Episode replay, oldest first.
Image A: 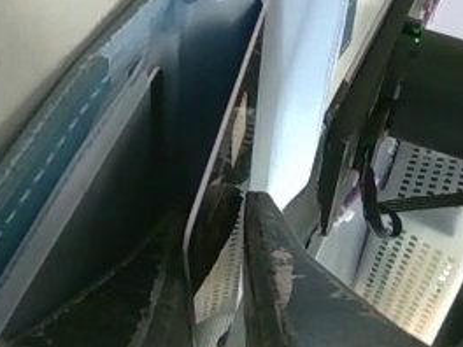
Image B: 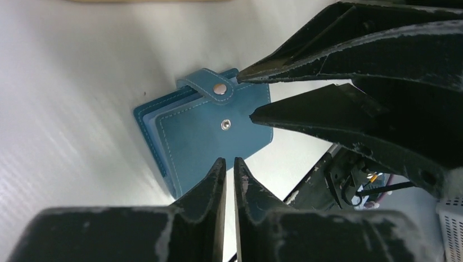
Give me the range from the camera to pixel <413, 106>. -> ~12.3 cm
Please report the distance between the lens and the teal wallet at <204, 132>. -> ~17.9 cm
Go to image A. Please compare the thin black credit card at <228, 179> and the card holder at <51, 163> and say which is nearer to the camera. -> the card holder
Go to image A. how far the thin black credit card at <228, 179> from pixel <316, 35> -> ~5.0 cm
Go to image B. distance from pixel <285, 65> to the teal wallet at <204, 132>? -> ~7.5 cm
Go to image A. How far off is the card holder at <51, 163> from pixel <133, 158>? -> ~2.3 cm
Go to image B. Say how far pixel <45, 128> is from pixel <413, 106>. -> ~20.8 cm
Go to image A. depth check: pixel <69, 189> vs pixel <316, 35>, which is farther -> pixel <316, 35>
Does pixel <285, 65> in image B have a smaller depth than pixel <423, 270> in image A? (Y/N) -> Y
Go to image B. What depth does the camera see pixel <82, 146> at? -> ~15.9 cm
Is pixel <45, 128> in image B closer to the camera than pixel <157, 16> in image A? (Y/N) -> N
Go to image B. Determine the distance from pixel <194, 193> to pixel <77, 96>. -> ~11.8 cm
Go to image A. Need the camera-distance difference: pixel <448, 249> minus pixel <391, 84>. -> ~37.9 cm
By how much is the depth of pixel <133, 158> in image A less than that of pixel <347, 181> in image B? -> 22.2 cm
